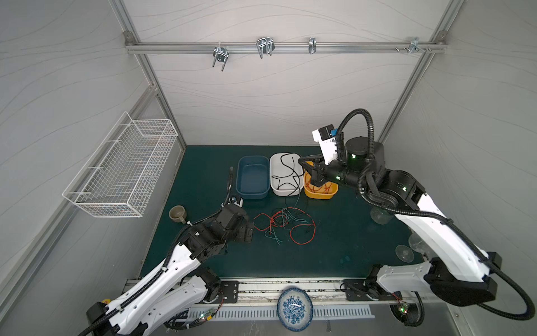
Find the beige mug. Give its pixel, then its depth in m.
(177, 213), 0.930 m
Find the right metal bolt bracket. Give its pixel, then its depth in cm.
(414, 45), 78.0 cm
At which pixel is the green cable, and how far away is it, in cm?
(284, 243), 86.8 cm
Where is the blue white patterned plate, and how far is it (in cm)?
(295, 308), 71.0 cm
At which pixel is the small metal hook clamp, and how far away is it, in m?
(312, 48), 0.793 m
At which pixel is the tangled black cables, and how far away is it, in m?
(269, 246), 0.862 m
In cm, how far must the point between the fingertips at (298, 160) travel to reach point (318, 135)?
11.4
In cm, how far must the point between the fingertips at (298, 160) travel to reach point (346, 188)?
16.7
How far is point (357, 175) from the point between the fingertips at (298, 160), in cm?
19.9
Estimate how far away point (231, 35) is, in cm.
79.4
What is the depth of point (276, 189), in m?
0.991
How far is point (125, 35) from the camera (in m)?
0.775
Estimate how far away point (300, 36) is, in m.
0.806
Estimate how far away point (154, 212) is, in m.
0.956
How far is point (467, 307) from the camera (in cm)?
41.7
